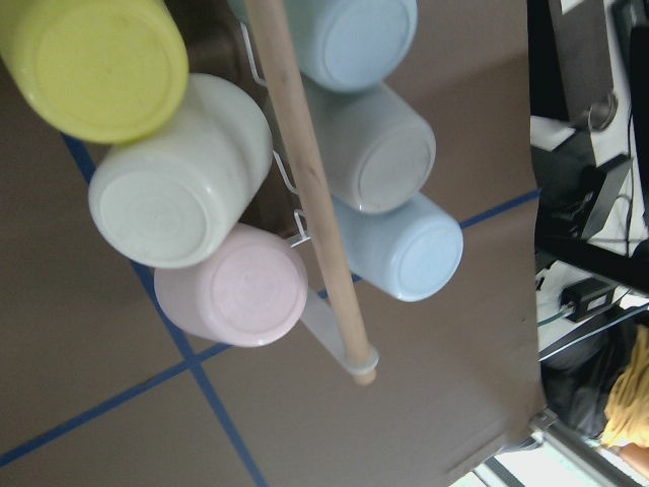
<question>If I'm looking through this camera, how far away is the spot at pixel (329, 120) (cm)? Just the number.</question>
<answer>23.2</answer>
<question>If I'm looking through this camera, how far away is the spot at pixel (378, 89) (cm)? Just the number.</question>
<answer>23.4</answer>
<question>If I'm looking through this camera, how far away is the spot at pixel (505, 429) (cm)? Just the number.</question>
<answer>67.8</answer>
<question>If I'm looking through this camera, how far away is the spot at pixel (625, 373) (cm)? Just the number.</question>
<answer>126.4</answer>
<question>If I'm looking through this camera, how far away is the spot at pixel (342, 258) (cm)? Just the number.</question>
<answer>22.0</answer>
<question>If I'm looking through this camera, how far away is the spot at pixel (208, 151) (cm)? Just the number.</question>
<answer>20.1</answer>
